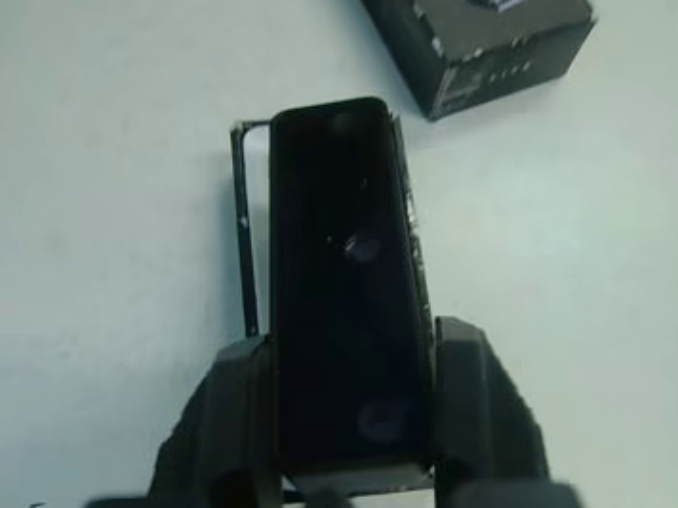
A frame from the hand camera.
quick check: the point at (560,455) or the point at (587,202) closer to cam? the point at (560,455)
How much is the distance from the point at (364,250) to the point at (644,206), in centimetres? 12.2 cm
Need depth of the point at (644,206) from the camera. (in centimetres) 19.1 cm
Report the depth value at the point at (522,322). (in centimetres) 17.2 cm
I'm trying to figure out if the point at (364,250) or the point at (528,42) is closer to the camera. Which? the point at (364,250)
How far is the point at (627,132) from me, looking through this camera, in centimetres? 20.3 cm
